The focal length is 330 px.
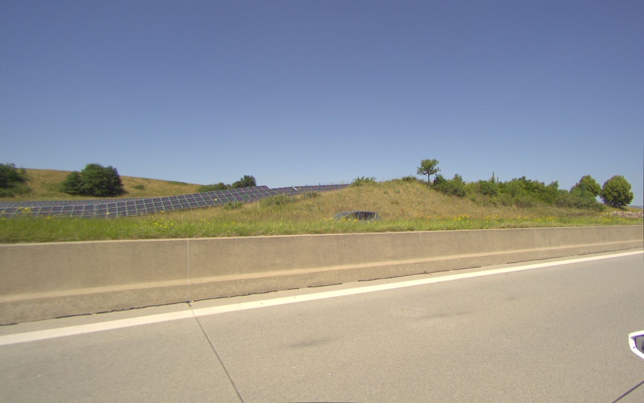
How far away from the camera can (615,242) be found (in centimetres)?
1312

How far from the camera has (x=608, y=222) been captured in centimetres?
1322

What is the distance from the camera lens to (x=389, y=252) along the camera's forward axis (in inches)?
284

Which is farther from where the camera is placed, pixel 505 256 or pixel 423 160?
pixel 423 160

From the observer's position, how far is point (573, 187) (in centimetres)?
7395

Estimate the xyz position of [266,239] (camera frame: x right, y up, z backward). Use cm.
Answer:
(-102, -61, -584)

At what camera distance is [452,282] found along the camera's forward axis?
6393mm

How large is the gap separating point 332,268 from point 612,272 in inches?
265

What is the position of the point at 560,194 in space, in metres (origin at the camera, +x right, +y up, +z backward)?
(48.47, 1.80, -67.81)

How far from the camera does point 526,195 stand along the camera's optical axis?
6108 centimetres

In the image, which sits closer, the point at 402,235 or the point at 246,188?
the point at 402,235

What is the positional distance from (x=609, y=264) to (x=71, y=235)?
39.6ft

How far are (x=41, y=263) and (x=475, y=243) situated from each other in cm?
888

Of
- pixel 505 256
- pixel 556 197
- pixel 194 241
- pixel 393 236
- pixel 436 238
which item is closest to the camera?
pixel 194 241

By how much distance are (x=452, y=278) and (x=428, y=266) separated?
950mm

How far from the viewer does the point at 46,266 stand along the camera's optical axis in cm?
426

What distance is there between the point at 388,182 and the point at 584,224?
39.5 m

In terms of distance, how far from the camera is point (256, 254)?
5.75 metres

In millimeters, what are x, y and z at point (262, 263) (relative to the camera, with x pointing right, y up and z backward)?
(-1082, -994, -5748)

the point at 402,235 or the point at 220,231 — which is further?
the point at 402,235

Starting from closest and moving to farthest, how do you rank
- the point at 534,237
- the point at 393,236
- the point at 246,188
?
the point at 393,236 < the point at 534,237 < the point at 246,188

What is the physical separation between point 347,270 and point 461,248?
364 centimetres

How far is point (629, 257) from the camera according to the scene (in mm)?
10271
